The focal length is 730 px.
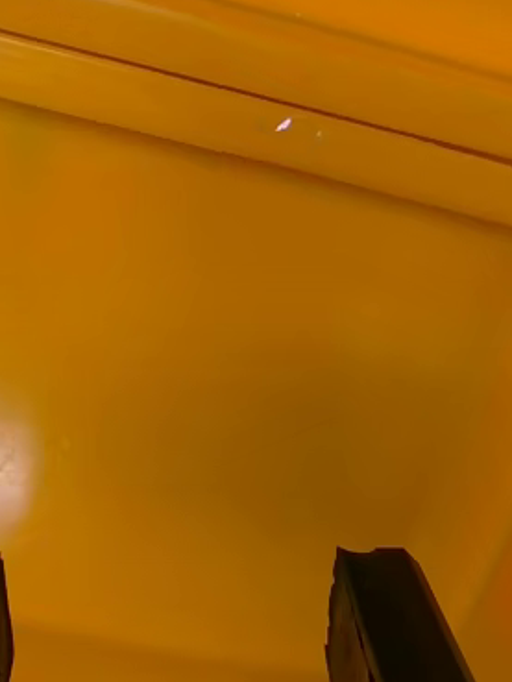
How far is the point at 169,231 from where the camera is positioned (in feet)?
0.826

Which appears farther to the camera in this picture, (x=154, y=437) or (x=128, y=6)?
(x=154, y=437)

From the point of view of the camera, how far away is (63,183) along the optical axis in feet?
0.785

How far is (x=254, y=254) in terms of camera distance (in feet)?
0.851

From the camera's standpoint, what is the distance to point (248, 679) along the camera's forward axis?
1.146 feet

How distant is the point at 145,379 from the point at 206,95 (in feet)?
0.437

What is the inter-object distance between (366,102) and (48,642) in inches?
10.60

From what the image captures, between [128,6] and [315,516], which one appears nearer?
[128,6]

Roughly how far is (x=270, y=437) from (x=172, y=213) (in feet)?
0.324

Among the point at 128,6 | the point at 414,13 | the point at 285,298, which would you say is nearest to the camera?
the point at 128,6

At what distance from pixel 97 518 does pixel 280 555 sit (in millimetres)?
78

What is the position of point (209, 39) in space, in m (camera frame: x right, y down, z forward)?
(-0.011, -0.071, 0.165)

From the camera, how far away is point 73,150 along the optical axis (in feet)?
0.770

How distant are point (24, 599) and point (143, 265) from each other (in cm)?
16.0

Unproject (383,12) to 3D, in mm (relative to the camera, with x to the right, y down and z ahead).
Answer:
(42, -106, 227)

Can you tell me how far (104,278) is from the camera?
0.842ft

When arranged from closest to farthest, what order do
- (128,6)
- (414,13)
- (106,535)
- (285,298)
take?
(128,6) < (414,13) < (285,298) < (106,535)

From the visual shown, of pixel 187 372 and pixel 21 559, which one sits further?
pixel 21 559

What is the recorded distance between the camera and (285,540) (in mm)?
317

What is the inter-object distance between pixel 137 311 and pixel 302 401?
0.073m

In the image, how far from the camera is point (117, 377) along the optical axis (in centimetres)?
27.5

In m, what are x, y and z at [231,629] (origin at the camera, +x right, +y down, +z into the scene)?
(-0.012, 0.123, 0.336)

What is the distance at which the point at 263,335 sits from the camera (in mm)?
274
